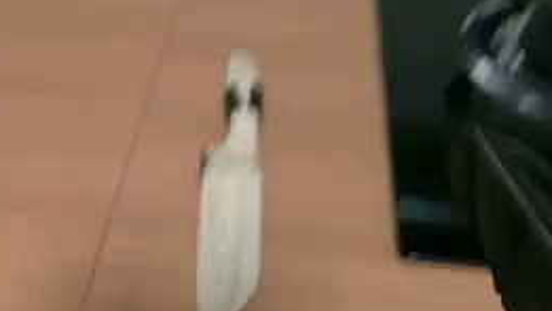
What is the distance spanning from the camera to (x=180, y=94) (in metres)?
0.572

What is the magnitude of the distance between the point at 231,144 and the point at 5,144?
0.177 meters

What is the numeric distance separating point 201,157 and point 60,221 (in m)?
0.116

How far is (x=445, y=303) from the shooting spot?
0.446m

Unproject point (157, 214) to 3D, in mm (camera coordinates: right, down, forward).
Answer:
(-83, 41, 475)

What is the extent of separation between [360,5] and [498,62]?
13.8 centimetres

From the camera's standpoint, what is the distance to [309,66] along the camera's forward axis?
609 mm

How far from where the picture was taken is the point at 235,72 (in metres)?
0.568

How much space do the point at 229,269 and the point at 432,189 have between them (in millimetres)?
161

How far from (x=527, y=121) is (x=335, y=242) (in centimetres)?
19.5

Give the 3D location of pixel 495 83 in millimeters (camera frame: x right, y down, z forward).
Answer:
(173, -59, 602)

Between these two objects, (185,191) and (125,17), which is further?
(125,17)

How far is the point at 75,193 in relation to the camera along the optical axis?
1.582 feet

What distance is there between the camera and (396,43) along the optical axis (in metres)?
0.636

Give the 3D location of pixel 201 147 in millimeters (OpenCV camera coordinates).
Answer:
(-58, -7, 527)

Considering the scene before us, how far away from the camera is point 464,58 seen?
0.625 meters

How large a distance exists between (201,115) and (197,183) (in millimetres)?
75

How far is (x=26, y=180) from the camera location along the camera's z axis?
486 mm

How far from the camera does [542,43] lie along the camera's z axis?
62.9cm
